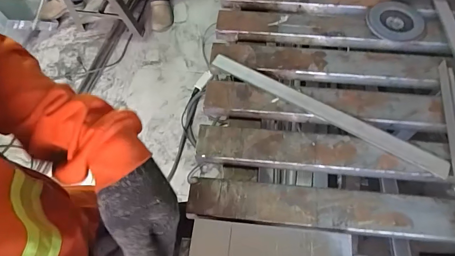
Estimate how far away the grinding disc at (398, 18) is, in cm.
54.0
